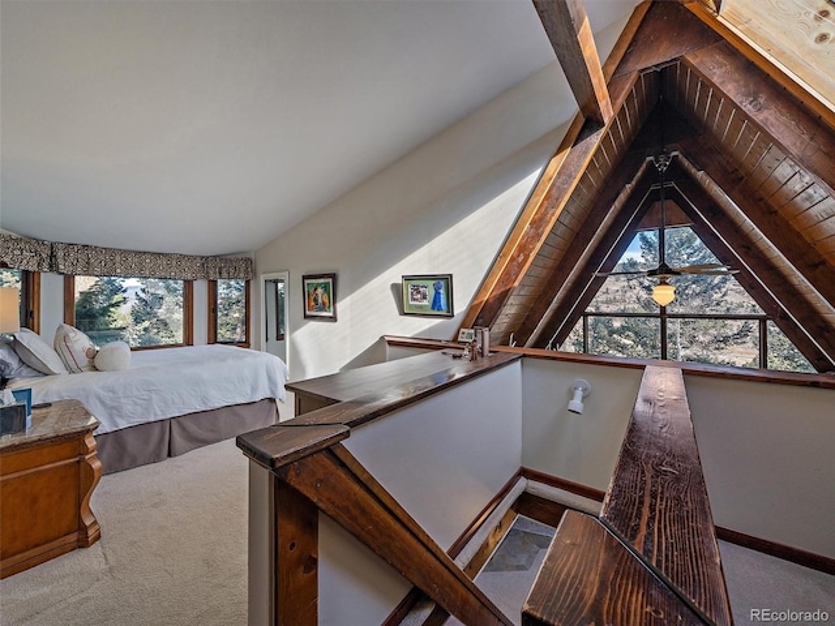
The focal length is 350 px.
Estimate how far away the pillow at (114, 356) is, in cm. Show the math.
Endpoints: (94, 357), (131, 357)
Physical size ≈ 29.8 cm
Apparent size = 131 - 94 = 37 px
Depth = focal length × physical size / apparent size = 350 × 29.8 / 37 = 281.9 cm
